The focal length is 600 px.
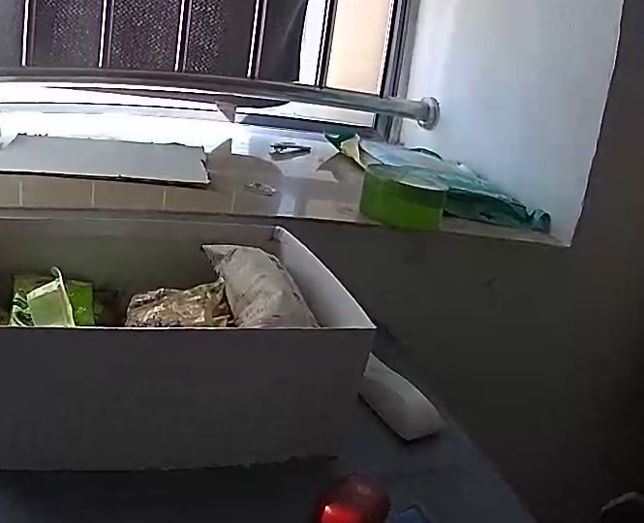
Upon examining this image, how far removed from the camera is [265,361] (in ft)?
1.289

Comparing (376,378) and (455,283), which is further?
(455,283)

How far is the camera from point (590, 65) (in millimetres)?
755

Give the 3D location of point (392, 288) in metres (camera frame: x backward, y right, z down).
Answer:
(-0.706, 0.084, 0.030)

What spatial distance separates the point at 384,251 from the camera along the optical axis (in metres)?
0.683

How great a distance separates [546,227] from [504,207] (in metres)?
0.082

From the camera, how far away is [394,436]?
19.86 inches

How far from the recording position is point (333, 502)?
1.238ft

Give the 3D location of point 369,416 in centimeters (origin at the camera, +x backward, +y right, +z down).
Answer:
(-52.4, 4.6, 13.6)

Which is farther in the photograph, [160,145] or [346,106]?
[346,106]

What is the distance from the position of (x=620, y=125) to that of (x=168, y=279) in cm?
64.6

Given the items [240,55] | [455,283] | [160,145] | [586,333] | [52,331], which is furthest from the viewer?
[240,55]

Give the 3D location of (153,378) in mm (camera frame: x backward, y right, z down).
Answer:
(-366, -107, 75)

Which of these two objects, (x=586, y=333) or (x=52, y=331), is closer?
(x=52, y=331)

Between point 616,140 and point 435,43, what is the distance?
45.7 cm

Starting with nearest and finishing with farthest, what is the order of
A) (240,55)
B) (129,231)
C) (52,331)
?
(52,331), (129,231), (240,55)

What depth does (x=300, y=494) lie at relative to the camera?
410 mm

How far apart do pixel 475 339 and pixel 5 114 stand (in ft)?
2.604

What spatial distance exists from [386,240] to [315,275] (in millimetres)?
187

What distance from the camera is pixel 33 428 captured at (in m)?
0.347

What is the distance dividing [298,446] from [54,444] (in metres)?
0.181

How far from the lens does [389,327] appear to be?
2.388ft

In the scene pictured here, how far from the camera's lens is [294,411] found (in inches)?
16.53
